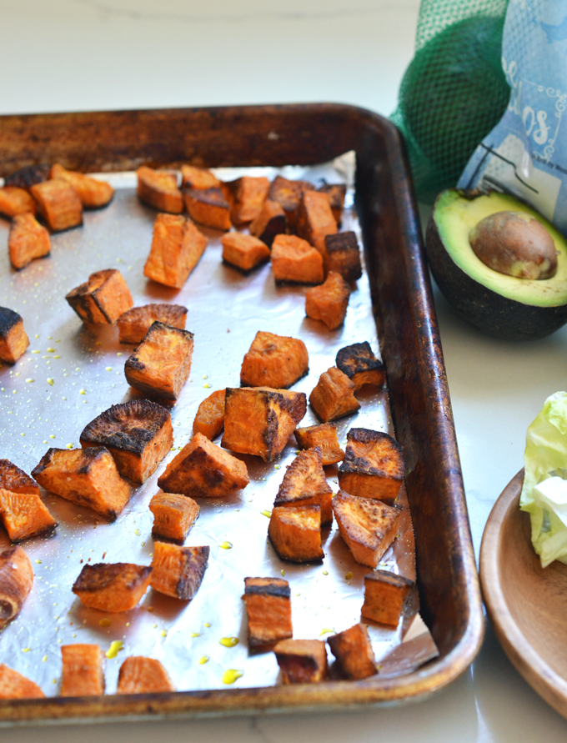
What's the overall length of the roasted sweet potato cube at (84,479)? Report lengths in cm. 3.8 cm
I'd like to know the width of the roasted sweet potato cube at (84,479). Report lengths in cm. 2.4 cm
